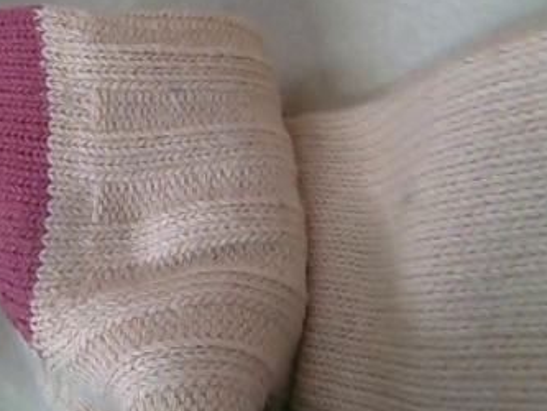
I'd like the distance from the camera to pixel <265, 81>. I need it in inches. Approx. 4.0 inches
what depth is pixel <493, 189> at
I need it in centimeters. Approx. 8.3 centimeters
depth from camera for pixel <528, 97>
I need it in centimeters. Approx. 8.1 centimeters
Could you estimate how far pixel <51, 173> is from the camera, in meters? Approx. 0.087 meters
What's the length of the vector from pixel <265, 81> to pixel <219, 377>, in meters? Approx. 0.048 meters
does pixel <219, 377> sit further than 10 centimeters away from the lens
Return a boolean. False
